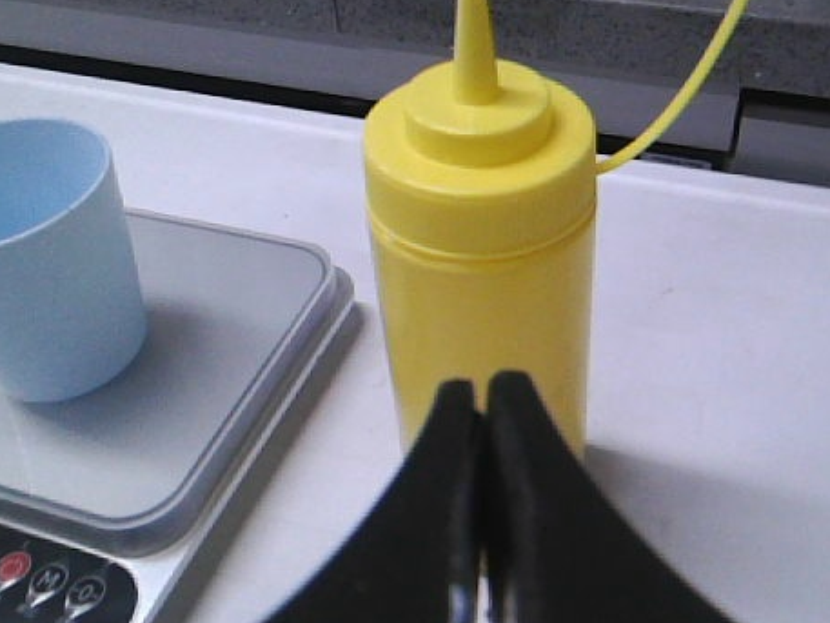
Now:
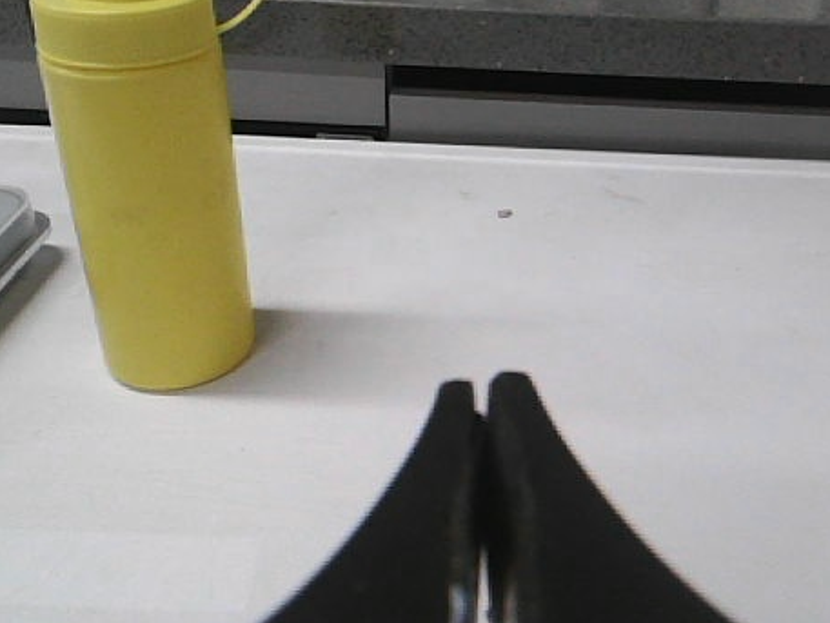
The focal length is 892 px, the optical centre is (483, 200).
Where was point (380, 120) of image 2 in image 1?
[723, 144]
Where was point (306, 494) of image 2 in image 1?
out of view
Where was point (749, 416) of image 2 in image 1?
out of view
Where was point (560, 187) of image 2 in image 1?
out of view
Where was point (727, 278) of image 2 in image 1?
out of view
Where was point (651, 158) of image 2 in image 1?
out of view
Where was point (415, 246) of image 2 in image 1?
[778, 361]
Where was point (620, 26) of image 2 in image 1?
out of view
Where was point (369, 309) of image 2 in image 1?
[725, 469]
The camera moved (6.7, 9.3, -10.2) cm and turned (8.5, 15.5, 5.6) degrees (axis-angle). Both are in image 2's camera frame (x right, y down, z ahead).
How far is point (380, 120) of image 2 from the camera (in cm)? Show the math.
In image 1: (723, 144)
Lens distortion: small
With the camera's turn undone = (723, 144) rotated by (-8.5, -15.5, -5.6) degrees = (476, 266)
Disparity in y = 266 - 120 = 146 px
Pixels from centre = 266 - 200 = 66 px
Depth = (focal length · move down - pixels from centre · move ahead) / disparity = (892 · 9.3 - 66 · (-10.2)) / 146 = (8295.6 - (-673.2)) / 146 = 8968.8 / 146 = 61.4 cm
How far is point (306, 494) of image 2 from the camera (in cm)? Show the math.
In image 1: out of view, so can't triangulate
Depth by eye ≈ 33.0 cm
